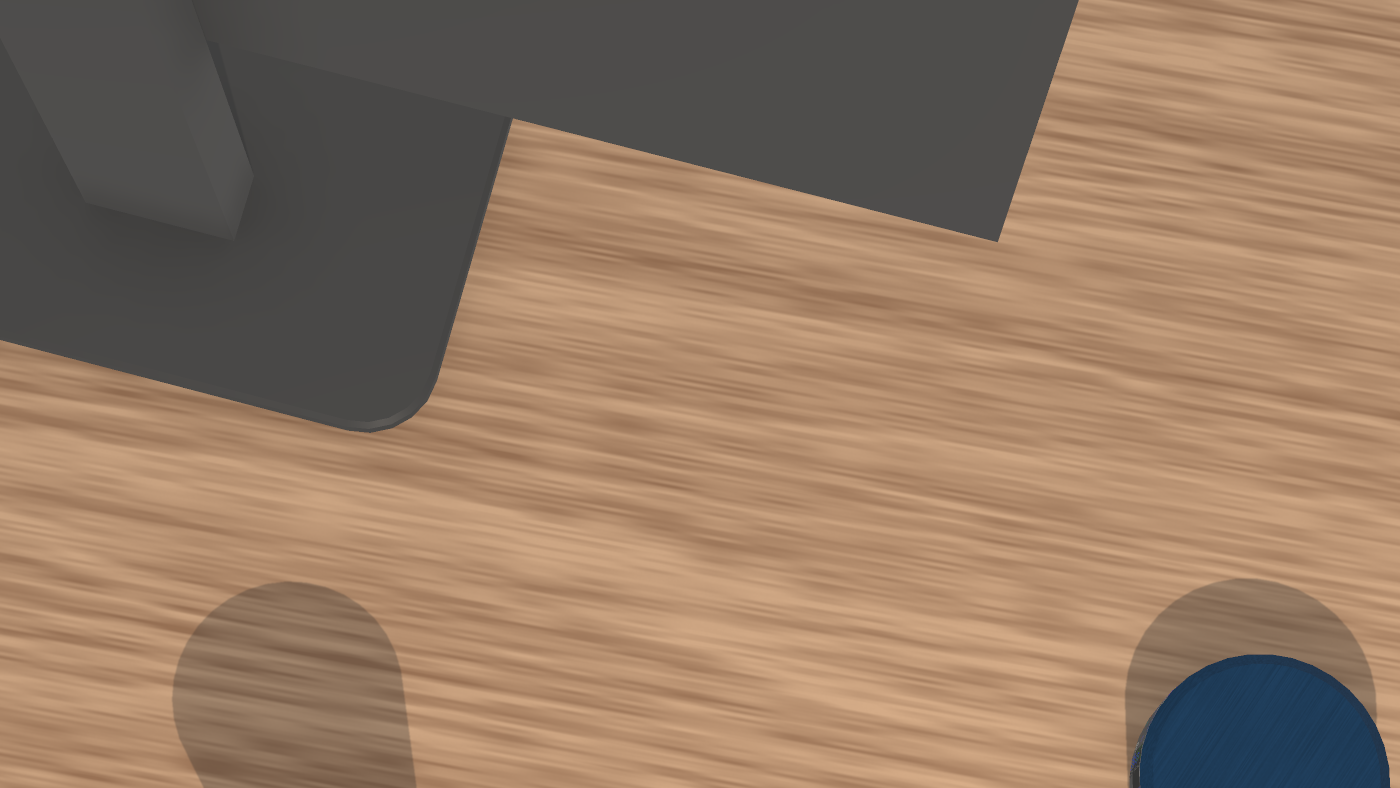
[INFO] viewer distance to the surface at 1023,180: 1.31 meters
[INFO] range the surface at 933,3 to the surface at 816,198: 0.35 meters
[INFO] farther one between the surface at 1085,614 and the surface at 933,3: the surface at 1085,614
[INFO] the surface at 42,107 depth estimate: 1.18 meters
